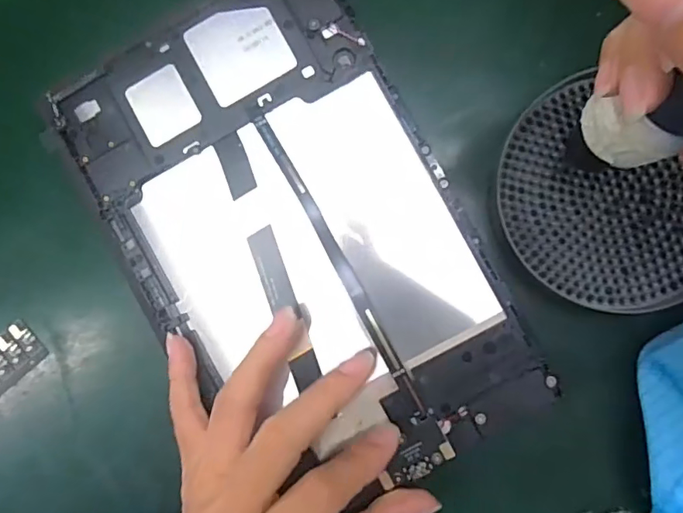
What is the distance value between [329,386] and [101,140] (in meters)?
0.159

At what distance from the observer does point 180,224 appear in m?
0.385

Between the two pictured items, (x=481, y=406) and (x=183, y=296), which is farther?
(x=183, y=296)

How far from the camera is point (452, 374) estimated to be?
0.242 metres

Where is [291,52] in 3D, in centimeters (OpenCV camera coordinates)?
(-2.4, -9.6, 24.5)

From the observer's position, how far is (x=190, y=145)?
244 mm

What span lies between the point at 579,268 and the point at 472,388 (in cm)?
8.1

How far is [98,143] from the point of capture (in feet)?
0.807

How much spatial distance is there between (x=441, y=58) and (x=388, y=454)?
0.187m

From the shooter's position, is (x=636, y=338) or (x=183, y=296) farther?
(x=183, y=296)

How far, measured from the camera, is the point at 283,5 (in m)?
0.244

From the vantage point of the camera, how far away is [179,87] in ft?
0.806

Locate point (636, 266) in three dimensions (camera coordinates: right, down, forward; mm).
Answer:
(142, 5, 260)

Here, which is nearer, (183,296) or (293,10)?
(293,10)

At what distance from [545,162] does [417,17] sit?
0.315 feet

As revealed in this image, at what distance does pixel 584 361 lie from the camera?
10.31 inches

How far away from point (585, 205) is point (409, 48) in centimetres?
11.5

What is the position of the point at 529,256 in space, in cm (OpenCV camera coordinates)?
(9.2, 0.0, 26.2)

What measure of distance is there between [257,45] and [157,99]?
0.177 feet

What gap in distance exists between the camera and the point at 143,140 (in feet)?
0.806

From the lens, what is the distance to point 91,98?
0.805 ft
